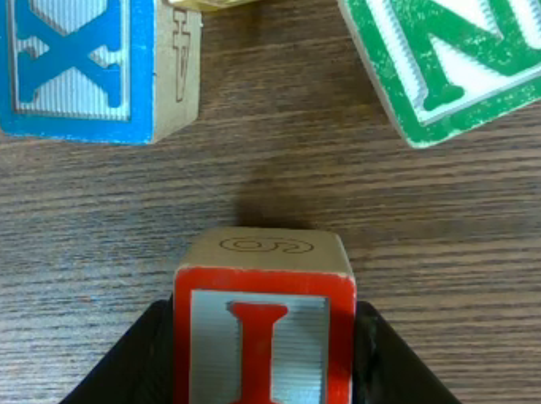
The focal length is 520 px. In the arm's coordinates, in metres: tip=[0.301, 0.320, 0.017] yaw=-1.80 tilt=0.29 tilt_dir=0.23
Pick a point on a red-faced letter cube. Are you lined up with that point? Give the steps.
Red-faced letter cube: pixel (262, 354)
Where the gripper would land: (262, 326)
Gap right in the picture: about 0.002 m
Gap up in the picture: about 0.001 m
Picture right, in the arm's axes = (cos(yaw), sin(yaw)) = (cos(-1.80), sin(-1.80)) = (-0.227, -0.974)
Picture up, in the arm's axes = (-sin(yaw), cos(yaw)) = (0.974, -0.227)
Move = gap right * picture right + gap up * picture up = 0.002 * (-0.227, -0.974) + 0.001 * (0.974, -0.227) = (0.001, -0.002) m
Goal = tip + move = (0.301, 0.320) + (0.001, -0.002) = (0.302, 0.318) m
Distance to move = sqrt(0.001^2 + (-0.002)^2) = 0.002 m
Lined up (within 0.02 m)? 0.002 < 0.02, so yes
